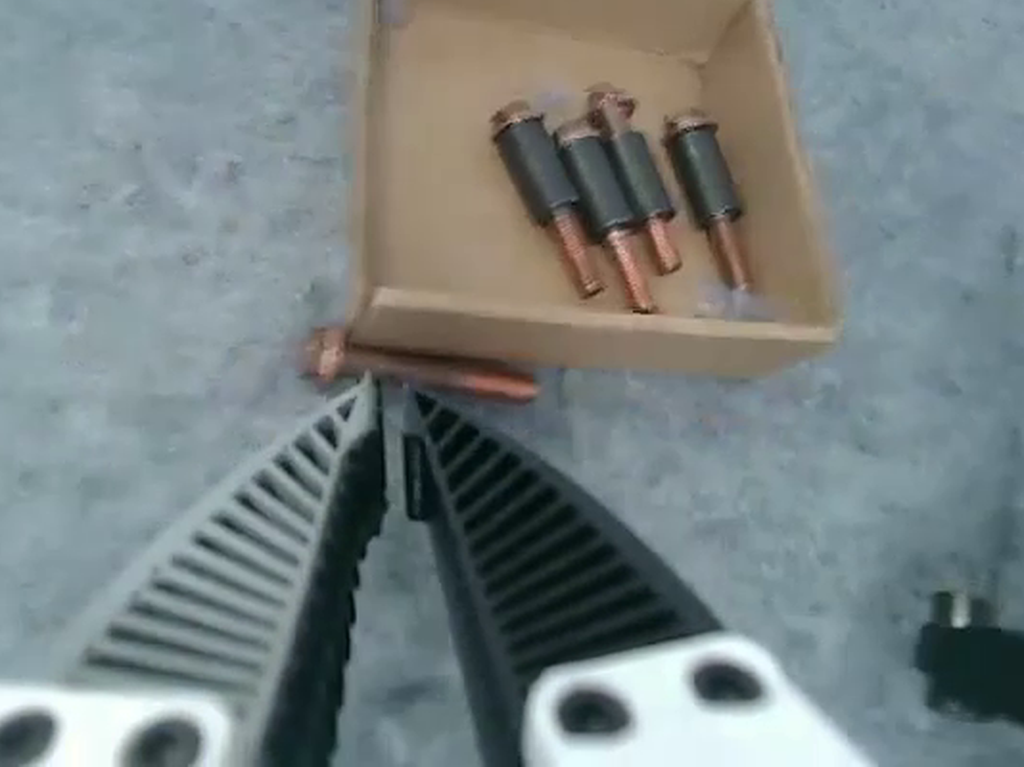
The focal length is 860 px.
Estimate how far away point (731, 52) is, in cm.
35.7
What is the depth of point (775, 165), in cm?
33.2
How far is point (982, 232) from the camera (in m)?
0.381
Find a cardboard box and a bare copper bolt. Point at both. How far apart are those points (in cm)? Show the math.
Cardboard box: pixel (580, 338), depth ≈ 26.3 cm
Bare copper bolt: pixel (424, 371), depth ≈ 26.4 cm
Difference in the image plane ≈ 4.8 cm
Depth difference = 26.4 − 26.3 = 0.1 cm
Distance = √(difference in the image plane² + depth difference²) = √(4.8² + 0.1²) = 4.8 cm
